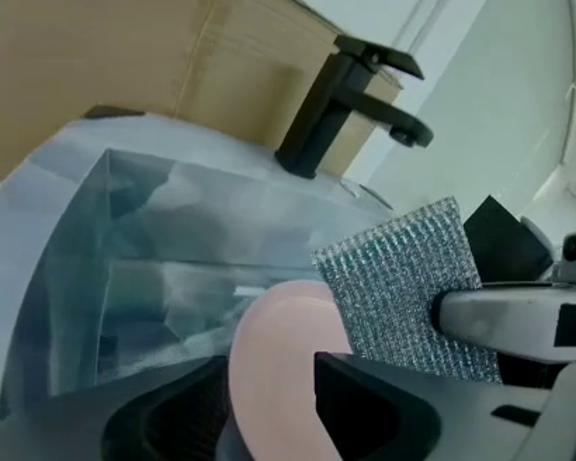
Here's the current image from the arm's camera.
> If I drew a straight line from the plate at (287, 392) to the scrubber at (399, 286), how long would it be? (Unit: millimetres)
142 millimetres
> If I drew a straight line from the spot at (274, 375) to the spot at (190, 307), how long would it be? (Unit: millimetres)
107 millimetres
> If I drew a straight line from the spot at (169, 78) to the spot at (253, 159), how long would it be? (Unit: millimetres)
140 millimetres
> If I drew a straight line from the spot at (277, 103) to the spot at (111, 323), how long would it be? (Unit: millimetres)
315 millimetres
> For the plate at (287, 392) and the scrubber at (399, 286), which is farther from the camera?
The plate
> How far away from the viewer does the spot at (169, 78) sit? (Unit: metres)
0.197 metres
